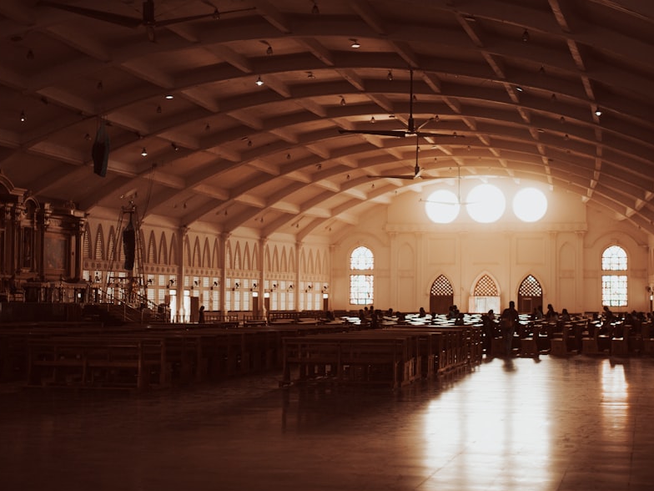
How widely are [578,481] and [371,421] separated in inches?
153

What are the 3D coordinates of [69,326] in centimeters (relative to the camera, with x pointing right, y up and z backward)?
(-654, -207, -2441)

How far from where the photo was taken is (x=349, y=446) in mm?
8668

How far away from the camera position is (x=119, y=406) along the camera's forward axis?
12117 mm

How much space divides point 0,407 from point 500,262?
46.3m

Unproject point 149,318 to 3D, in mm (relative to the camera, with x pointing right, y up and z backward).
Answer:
(-6553, -2699, -35449)

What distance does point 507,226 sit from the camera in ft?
182

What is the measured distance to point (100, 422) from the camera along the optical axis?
10401 millimetres

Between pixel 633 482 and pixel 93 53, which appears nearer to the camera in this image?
pixel 633 482

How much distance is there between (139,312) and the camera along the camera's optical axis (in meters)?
34.1

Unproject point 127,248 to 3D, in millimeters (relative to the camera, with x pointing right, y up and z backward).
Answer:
(-7006, -102, -33628)

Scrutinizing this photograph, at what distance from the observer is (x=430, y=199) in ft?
186

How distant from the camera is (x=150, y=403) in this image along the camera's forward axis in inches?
491

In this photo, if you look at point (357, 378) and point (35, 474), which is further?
point (357, 378)

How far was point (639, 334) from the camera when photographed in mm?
28044

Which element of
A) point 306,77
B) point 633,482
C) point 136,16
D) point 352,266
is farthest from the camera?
point 352,266

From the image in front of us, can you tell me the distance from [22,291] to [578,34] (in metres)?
19.5

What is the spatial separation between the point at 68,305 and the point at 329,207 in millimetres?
24843

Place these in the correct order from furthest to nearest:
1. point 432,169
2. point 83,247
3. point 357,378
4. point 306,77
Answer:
point 432,169, point 83,247, point 306,77, point 357,378

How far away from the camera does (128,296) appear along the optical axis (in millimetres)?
38764

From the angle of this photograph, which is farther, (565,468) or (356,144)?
(356,144)

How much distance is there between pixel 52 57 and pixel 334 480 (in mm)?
21519

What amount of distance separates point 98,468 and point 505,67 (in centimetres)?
2190
